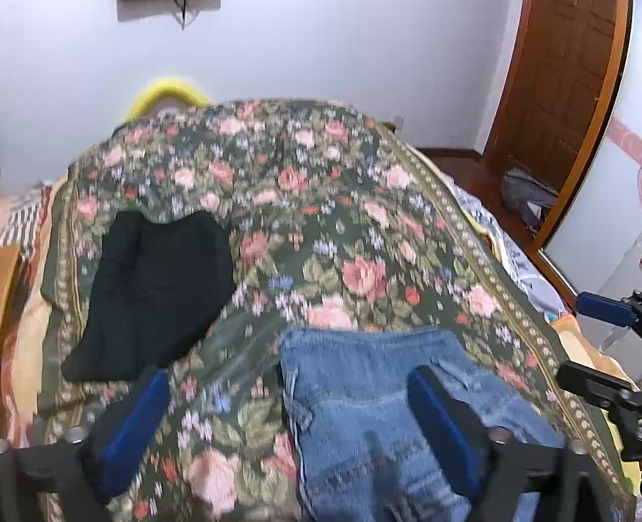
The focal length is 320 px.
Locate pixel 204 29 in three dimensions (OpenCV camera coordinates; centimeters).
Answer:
(-43.8, -95.8, 95.9)

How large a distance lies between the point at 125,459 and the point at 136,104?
1396 mm

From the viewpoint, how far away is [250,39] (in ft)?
3.536

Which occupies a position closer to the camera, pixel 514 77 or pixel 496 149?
pixel 514 77

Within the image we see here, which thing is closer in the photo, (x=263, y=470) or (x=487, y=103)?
(x=263, y=470)

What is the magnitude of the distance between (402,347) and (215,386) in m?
0.158

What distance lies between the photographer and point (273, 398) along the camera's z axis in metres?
0.232

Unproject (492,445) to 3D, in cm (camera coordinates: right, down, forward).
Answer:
(4.7, 4.7, 6.4)

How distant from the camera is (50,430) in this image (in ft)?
0.641

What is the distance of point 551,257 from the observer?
4.036 feet

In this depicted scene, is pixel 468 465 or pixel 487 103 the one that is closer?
pixel 468 465

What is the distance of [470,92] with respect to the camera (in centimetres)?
177.6

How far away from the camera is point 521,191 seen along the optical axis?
1.564 metres

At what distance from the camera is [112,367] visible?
28.2 centimetres

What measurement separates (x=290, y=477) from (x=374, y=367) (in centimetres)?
10.2

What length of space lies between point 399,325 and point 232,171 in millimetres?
409

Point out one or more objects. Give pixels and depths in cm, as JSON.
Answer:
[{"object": "floral bedspread", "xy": [328, 239], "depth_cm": 37.6}]

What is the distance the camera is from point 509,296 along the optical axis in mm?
433
